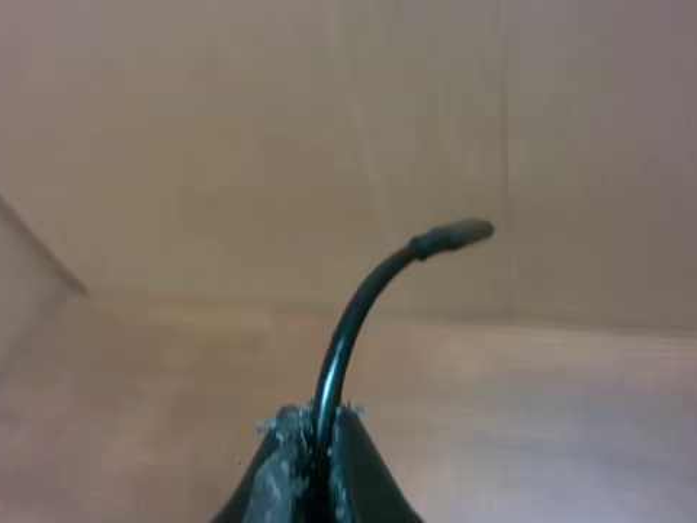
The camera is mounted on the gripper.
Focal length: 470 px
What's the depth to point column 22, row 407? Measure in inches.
31
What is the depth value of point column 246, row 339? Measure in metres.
0.75
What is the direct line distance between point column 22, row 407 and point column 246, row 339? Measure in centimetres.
42
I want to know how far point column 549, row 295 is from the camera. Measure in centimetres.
59
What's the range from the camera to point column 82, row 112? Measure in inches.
23
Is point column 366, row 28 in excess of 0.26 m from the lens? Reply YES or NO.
YES
